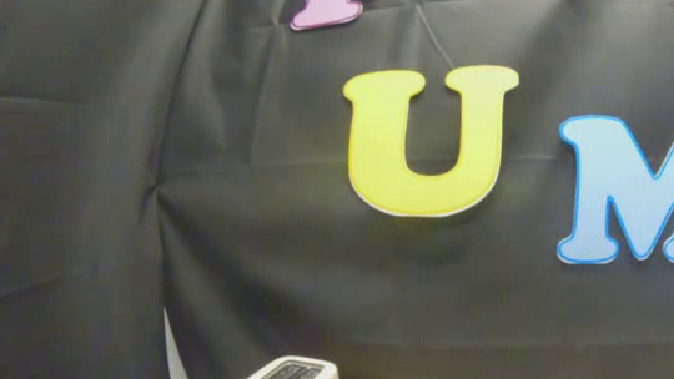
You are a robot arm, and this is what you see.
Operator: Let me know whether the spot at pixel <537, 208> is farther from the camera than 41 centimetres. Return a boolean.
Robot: True
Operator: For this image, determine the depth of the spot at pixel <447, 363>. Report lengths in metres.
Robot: ~0.756 metres
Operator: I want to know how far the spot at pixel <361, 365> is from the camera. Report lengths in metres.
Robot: ~0.845 metres
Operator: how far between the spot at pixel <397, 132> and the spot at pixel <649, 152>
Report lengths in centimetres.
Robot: ~51.2 centimetres
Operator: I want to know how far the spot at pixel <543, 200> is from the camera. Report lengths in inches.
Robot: ~26.5 inches
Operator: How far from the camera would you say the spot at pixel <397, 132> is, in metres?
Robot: ~0.808 metres
